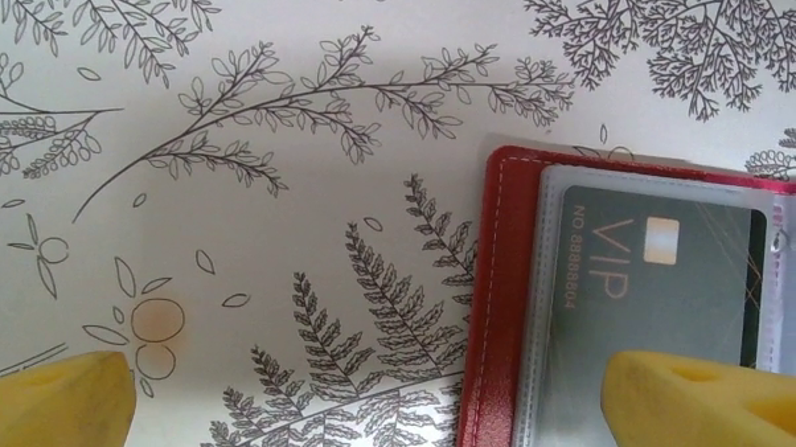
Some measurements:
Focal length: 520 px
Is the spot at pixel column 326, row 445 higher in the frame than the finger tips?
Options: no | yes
no
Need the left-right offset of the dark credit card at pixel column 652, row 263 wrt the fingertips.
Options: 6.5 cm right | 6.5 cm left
6.5 cm right
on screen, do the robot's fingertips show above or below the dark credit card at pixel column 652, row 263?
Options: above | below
below
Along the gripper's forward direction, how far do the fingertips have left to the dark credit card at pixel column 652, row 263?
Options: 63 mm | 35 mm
35 mm
